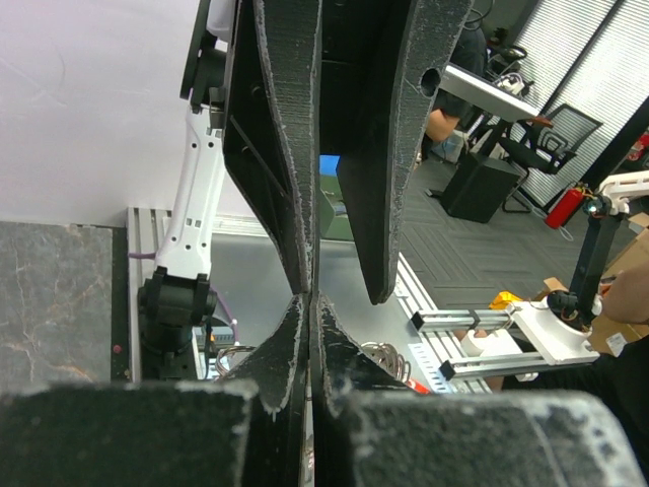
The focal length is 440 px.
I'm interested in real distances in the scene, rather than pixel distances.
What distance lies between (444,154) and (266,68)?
4.325 meters

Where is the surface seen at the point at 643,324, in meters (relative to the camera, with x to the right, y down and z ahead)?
(0.613, 0.155, 0.847)

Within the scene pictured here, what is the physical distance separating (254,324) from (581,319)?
2.099ft

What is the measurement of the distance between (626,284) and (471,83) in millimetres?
491

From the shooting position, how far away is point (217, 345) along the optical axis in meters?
0.643

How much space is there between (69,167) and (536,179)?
414.0cm

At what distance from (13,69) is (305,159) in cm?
66.4

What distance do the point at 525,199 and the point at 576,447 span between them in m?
4.399

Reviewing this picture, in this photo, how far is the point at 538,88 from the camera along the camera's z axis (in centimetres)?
412.4

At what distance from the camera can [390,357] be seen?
2.402 ft

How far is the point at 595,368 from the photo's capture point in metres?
0.880

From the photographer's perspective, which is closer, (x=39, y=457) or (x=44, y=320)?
(x=39, y=457)

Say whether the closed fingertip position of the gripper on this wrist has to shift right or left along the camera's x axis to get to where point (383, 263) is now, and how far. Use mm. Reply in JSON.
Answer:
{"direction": "right", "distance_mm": 26}

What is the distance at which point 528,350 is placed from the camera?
0.888 meters

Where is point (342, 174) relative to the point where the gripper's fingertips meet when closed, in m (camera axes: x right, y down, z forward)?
(0.013, -0.049, 0.043)

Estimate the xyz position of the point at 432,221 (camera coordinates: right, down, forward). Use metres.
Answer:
(0.743, -0.150, 3.039)

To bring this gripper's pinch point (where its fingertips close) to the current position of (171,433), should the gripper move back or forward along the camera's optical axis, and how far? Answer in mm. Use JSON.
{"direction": "back", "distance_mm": 118}

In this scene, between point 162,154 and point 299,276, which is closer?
point 299,276

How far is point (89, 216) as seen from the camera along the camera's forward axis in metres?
0.779

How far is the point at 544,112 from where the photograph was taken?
4.077m

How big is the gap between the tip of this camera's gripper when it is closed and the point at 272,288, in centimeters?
64.7

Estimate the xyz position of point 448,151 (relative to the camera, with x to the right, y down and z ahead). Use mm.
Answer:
(1183, -877, 4205)

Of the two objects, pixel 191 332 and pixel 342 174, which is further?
pixel 191 332

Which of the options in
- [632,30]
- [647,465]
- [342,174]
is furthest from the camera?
[632,30]

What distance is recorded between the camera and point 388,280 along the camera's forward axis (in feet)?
0.525

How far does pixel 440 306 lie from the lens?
89.65 inches

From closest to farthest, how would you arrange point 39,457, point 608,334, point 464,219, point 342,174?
1. point 39,457
2. point 342,174
3. point 608,334
4. point 464,219
